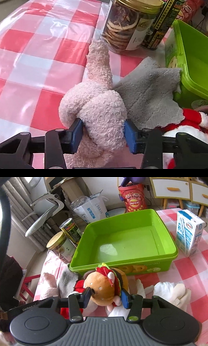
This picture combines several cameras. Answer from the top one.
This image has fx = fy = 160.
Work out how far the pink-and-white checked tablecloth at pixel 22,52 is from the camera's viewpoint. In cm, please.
About 23.7 centimetres
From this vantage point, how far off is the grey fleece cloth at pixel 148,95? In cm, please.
About 21.0 centimetres
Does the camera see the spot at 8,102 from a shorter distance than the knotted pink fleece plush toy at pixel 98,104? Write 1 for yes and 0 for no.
0
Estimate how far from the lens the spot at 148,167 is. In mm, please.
About 62 millimetres
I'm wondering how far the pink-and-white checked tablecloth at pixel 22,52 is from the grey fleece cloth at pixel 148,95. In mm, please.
About 204 millimetres
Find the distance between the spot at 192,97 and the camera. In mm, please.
About 216 millimetres
